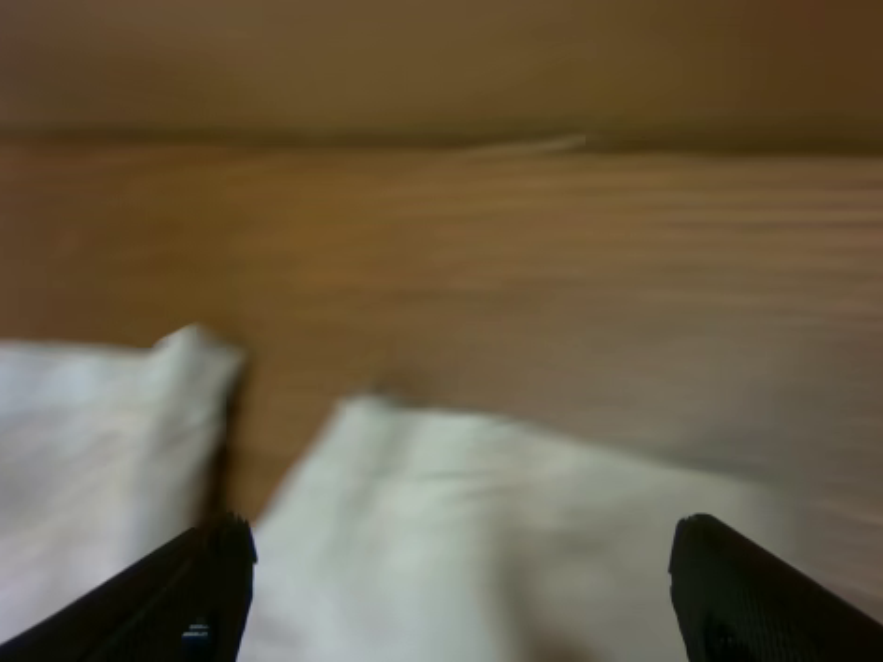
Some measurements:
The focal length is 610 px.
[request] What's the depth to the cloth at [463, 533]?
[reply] 23.6 centimeters
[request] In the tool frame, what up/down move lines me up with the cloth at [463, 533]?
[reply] 10.2 centimeters down
